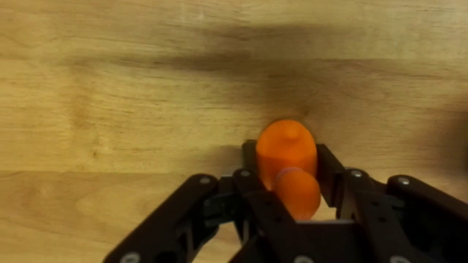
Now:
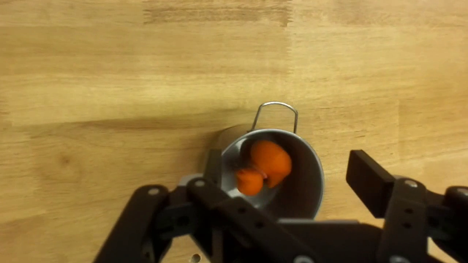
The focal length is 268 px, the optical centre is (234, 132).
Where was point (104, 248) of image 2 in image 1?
on the gripper
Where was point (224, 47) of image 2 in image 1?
out of view
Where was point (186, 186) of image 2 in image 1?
on the gripper
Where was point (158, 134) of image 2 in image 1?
[440, 88]
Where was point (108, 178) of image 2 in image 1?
[351, 142]
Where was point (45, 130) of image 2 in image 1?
[289, 67]
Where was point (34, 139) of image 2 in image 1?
[272, 79]
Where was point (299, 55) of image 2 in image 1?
out of view
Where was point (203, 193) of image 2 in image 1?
on the gripper
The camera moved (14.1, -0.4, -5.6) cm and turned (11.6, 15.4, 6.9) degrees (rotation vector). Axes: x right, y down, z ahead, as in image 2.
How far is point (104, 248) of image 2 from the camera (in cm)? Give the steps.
Match in image 1: it moves with the camera, so can't triangulate
Depth by eye ≈ 8.2 cm
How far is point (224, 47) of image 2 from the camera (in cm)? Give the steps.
Match in image 1: out of view, so can't triangulate
Depth by eye ≈ 24.5 cm
